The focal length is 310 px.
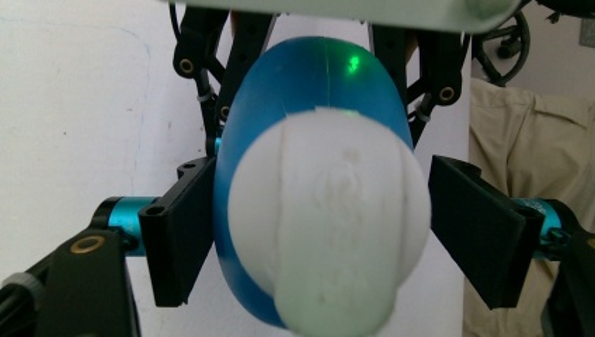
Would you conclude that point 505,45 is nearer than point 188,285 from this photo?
No

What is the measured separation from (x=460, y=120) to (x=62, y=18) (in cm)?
38.4

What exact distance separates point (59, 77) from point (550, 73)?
1.322 metres

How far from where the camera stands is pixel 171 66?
28.0 cm

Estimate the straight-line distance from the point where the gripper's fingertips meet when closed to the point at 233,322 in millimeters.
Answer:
201

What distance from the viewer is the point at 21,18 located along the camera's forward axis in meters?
0.280

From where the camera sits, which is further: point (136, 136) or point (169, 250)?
point (136, 136)

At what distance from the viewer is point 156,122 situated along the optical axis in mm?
274

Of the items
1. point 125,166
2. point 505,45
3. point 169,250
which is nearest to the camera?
point 169,250

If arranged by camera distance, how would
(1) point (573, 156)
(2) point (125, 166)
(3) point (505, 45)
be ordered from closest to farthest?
1. (2) point (125, 166)
2. (1) point (573, 156)
3. (3) point (505, 45)

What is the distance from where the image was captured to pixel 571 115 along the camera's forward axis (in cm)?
39.0

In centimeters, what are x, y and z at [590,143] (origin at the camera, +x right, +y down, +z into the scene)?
(36.4, -3.1, 37.7)

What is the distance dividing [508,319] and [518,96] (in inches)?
11.44

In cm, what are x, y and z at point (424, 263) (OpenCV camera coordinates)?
(11.3, 8.4, 26.9)

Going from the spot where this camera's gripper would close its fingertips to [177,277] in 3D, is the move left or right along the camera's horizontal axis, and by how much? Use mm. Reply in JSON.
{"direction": "left", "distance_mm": 39}

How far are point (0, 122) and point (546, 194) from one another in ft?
1.991

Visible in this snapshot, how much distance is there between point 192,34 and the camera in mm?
131

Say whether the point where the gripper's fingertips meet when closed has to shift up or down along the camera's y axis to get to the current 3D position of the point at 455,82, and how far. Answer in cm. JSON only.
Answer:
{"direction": "up", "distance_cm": 4.5}

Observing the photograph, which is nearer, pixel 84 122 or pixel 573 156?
pixel 84 122

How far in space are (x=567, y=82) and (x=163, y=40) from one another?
50.36 inches

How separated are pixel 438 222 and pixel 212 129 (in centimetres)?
11.7

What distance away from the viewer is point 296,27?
0.288 meters

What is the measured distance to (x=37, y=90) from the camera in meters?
0.274

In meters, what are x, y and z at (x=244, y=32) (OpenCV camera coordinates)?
(-0.023, -0.059, 0.133)

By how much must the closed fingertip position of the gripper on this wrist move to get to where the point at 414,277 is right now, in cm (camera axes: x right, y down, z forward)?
(9.4, 8.8, 15.4)

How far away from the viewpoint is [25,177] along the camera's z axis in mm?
266

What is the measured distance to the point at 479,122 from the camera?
403mm
